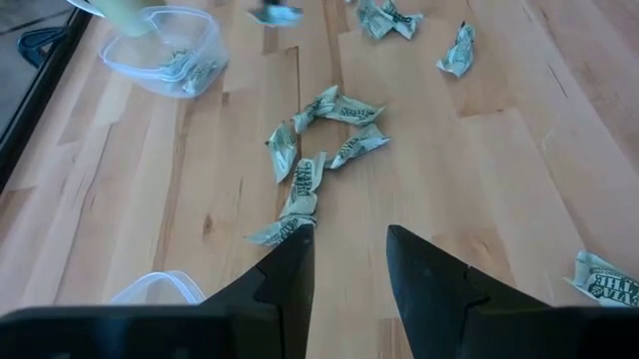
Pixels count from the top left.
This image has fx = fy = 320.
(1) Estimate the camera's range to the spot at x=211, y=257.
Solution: 25.4 centimetres
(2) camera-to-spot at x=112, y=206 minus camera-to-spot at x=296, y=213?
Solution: 6.9 centimetres
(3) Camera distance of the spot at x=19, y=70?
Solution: 46.8 centimetres
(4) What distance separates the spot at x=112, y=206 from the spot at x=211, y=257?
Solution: 13.2 centimetres
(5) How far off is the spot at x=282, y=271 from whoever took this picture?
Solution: 7.2 centimetres
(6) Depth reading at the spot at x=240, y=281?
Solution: 6.8 centimetres
